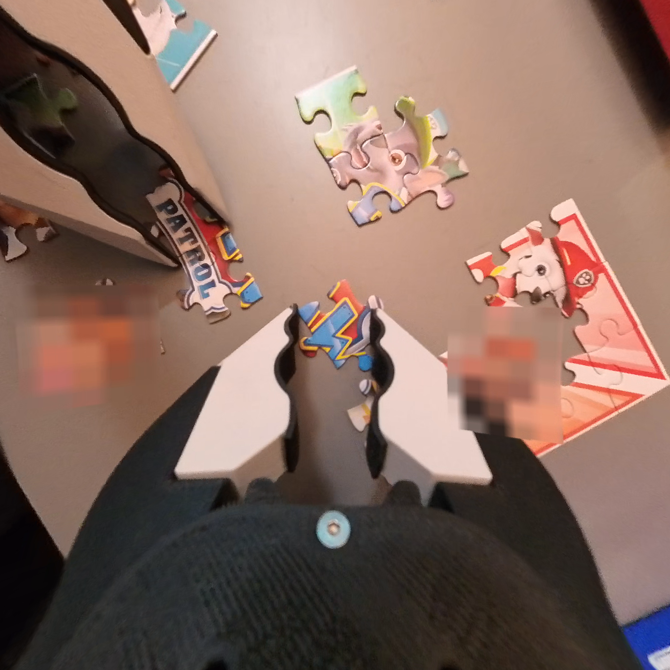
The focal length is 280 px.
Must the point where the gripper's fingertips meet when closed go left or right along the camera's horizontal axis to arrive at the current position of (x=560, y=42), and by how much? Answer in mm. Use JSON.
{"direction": "right", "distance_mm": 121}

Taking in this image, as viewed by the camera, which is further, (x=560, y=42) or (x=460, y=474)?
(x=560, y=42)

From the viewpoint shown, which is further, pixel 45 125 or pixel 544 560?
pixel 45 125

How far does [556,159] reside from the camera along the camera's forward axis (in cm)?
15.3

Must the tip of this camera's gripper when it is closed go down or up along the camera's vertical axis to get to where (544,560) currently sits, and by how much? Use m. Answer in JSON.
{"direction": "down", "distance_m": 0.054}

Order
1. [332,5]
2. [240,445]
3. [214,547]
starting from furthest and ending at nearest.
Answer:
[332,5]
[240,445]
[214,547]

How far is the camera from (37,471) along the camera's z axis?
15.7 cm

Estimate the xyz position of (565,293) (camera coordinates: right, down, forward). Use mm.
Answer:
(128, -23, 156)

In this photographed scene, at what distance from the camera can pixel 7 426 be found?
0.156 meters

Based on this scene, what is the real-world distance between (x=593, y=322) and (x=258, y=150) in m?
0.208

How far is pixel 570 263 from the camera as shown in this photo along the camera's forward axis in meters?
0.155

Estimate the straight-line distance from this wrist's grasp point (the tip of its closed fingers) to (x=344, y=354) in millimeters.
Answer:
26

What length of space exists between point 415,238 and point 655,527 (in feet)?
0.701

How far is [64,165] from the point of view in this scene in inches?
4.39

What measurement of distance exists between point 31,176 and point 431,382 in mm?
157

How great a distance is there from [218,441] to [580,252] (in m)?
0.199

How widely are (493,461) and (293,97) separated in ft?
0.621

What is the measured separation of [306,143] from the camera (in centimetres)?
15.3

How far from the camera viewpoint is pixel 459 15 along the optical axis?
15.0 centimetres

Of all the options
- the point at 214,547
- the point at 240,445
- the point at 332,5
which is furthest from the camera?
the point at 332,5

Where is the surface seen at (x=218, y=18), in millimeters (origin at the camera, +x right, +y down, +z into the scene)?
(-62, -169, 150)

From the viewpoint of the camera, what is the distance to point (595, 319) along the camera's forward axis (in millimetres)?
156

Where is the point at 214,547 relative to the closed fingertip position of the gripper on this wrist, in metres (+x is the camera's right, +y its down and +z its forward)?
(-0.020, 0.050, -0.105)

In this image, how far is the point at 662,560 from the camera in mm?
161

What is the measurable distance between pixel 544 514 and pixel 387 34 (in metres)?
0.219

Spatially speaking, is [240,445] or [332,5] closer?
[240,445]

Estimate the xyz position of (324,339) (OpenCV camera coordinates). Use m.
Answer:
(-0.006, 0.002, 0.156)
